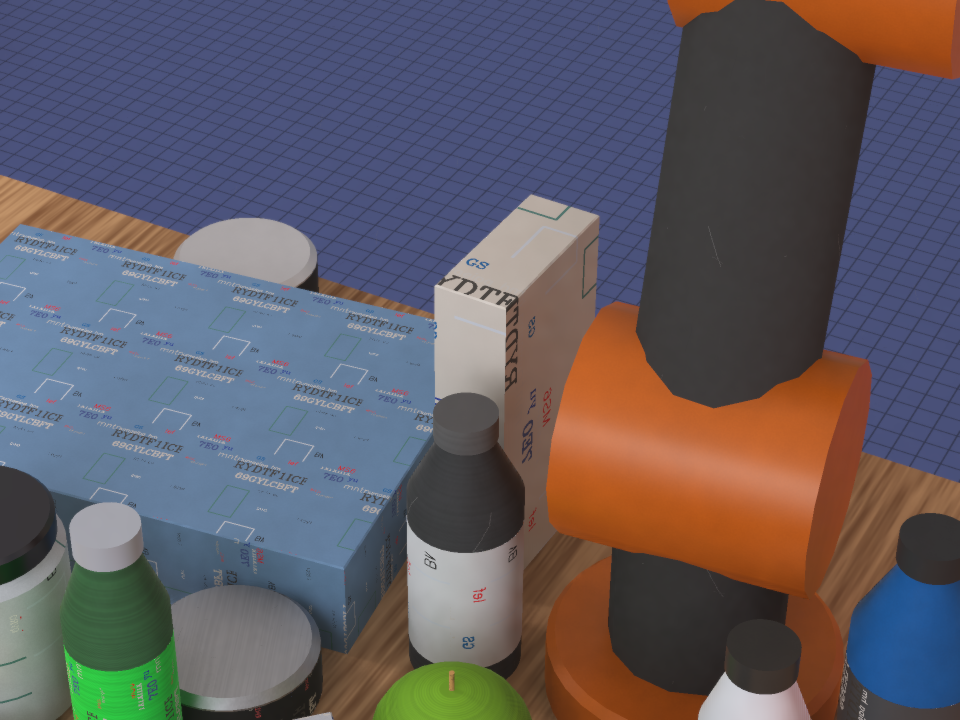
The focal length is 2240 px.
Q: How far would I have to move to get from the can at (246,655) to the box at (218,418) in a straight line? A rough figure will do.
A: Somewhere around 6 inches.
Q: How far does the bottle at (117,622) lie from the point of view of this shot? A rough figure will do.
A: I'd say 37 inches.
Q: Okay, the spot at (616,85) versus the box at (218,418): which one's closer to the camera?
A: The box at (218,418) is closer.
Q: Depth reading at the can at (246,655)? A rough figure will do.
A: Somewhere near 41 inches.
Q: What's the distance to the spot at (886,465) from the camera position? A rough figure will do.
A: Around 48 inches.
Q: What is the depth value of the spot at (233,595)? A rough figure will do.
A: Estimated at 43 inches.
